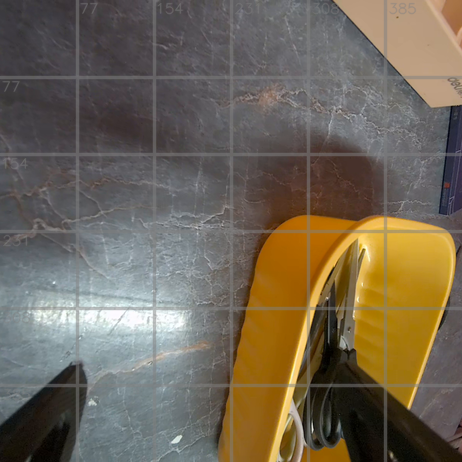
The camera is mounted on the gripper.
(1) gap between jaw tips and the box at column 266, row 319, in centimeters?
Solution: around 7.9 cm
